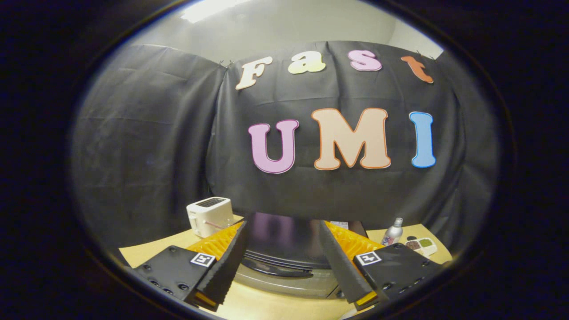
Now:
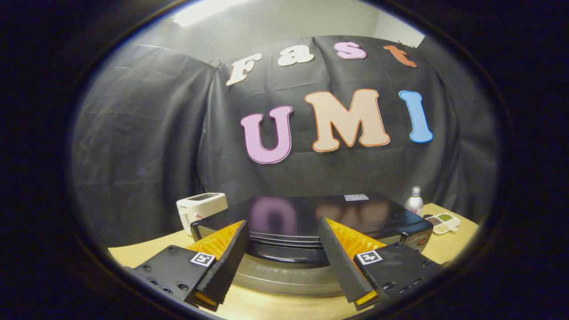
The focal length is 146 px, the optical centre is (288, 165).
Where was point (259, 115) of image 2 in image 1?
[266, 126]
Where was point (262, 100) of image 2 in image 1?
[269, 109]
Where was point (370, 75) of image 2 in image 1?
[383, 91]
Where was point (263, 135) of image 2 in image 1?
[269, 146]
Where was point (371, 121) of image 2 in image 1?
[375, 143]
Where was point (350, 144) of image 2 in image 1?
[350, 165]
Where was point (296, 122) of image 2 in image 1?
[301, 137]
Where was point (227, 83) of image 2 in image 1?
[237, 87]
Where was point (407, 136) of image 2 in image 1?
[409, 160]
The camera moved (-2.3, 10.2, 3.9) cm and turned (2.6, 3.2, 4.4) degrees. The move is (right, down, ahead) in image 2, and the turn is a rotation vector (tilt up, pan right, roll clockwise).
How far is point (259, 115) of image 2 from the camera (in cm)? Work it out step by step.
Match in image 1: (266, 126)
Lens distortion: too large to triangulate
Depth: about 70.2 cm
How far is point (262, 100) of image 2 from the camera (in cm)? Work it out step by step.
Match in image 1: (269, 109)
Lens distortion: too large to triangulate
Depth: about 70.0 cm
